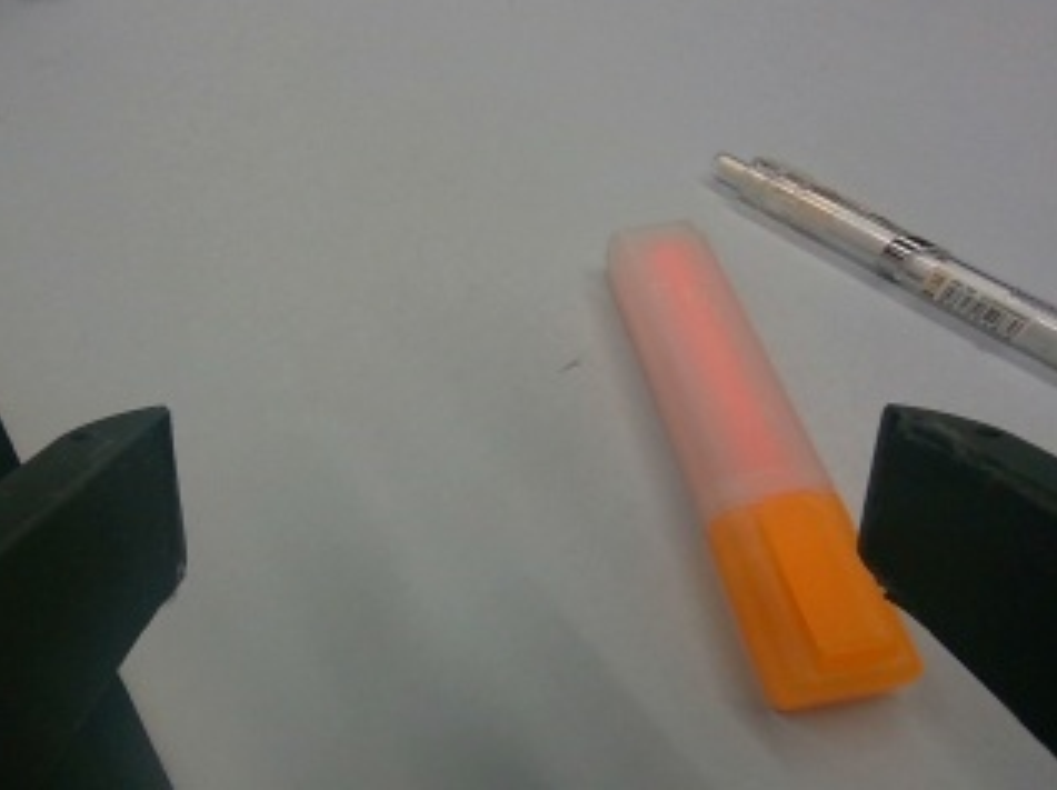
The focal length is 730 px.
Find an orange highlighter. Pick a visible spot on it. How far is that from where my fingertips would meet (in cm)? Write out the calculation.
Where the fingertips would meet: pixel (512, 431), depth ≈ 11.2 cm
Orange highlighter: pixel (828, 641), depth ≈ 12.6 cm
Forward = object depth - fingertip depth = 12.6 - 11.2 = 1.4 cm
Right of the fingertips ≈ 5.7 cm
Down from the fingertips ≈ 3.8 cm
Distance = √(forward² + right² + down²) = √(1.4² + 5.7² + 3.8²) = 7.0 cm
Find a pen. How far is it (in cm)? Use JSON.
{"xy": [1051, 335], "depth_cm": 17.0}
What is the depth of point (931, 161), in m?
0.215
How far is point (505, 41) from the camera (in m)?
0.262
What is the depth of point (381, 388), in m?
0.181
